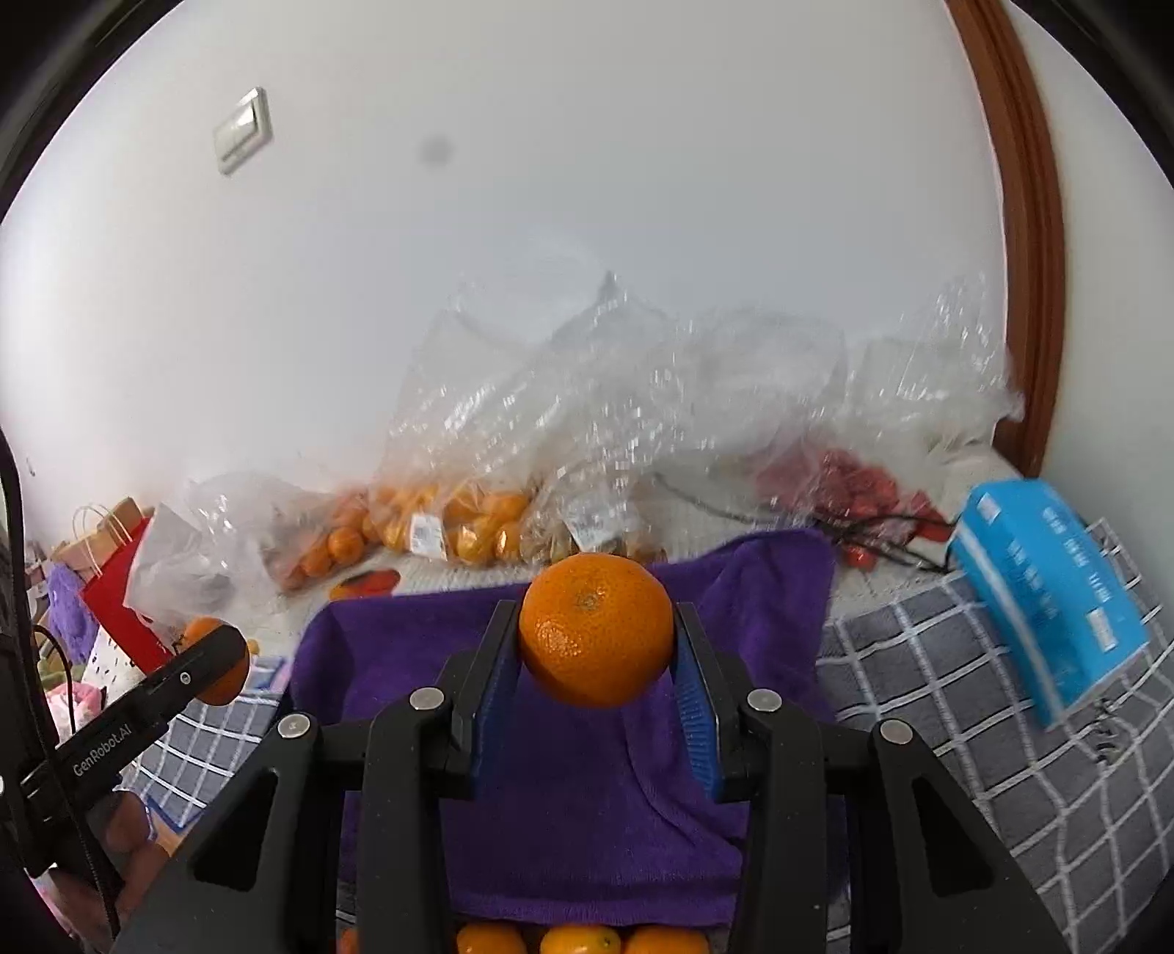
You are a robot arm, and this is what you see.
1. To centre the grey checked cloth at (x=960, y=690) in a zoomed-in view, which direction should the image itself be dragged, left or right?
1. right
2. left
2.
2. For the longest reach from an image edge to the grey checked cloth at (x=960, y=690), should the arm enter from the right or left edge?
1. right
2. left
2.
